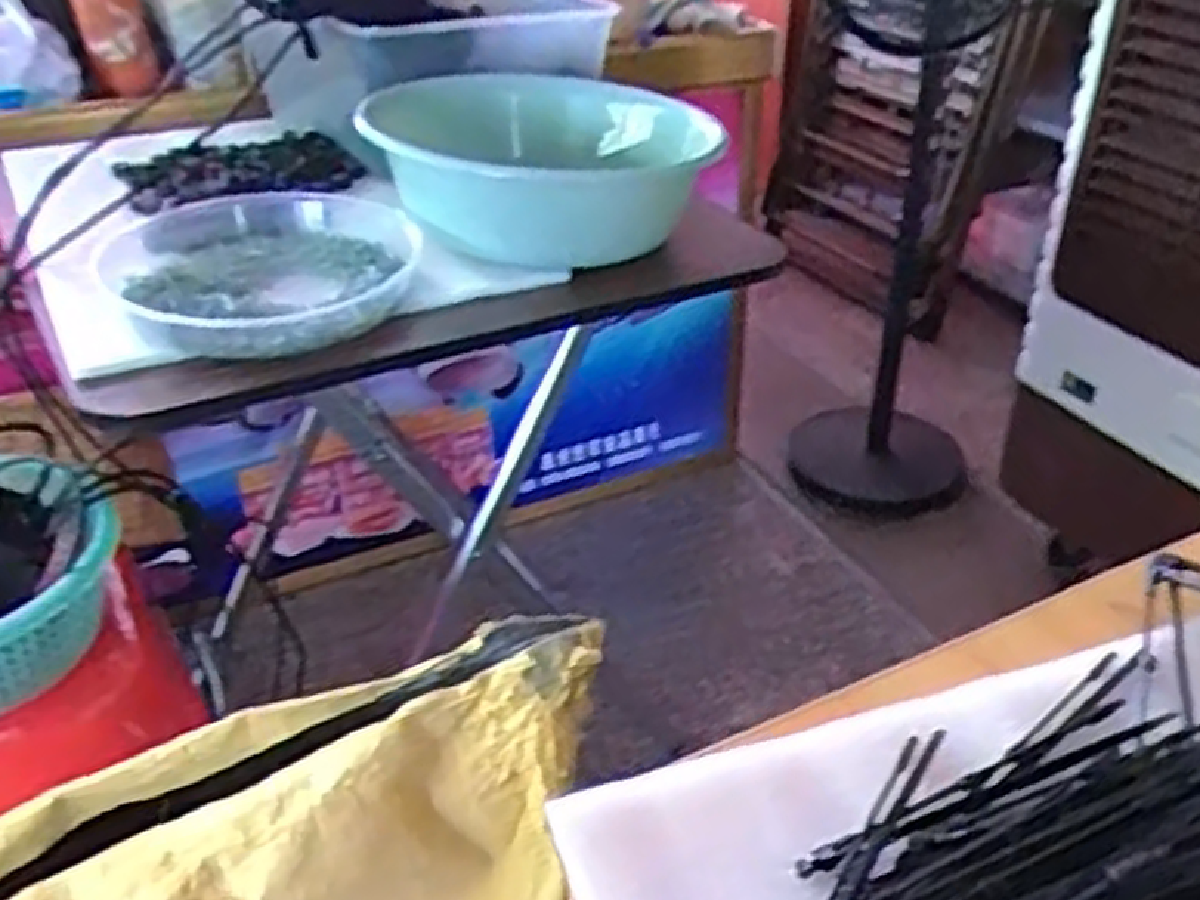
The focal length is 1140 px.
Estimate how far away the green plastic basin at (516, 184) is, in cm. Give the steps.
Edge pixels: (352, 117), (727, 147)
Physical size ≈ 32.9 cm
Apparent size = sqrt((727 - 352)^2 + (147 - 117)^2) = 376 px
Distance = focal length * physical size / apparent size = 1140 * 32.9 / 376 = 99.8 cm
